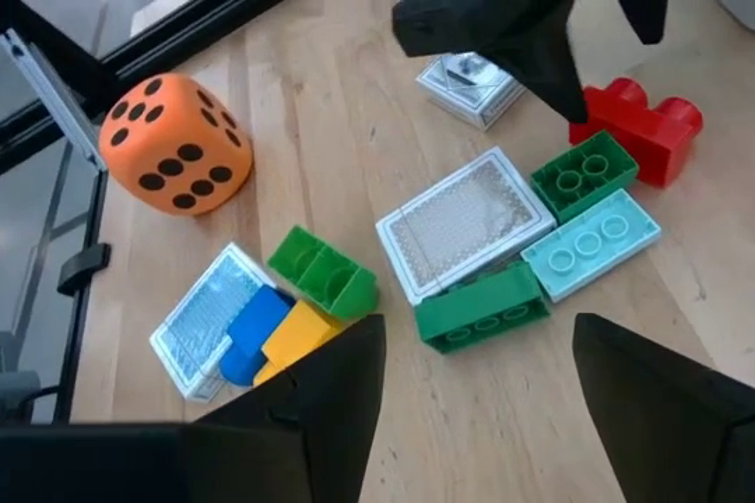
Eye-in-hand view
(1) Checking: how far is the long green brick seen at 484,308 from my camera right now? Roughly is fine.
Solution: 219 millimeters
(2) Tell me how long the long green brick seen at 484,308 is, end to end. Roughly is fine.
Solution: 63 millimeters
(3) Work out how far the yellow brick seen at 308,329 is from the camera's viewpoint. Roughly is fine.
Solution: 253 millimeters
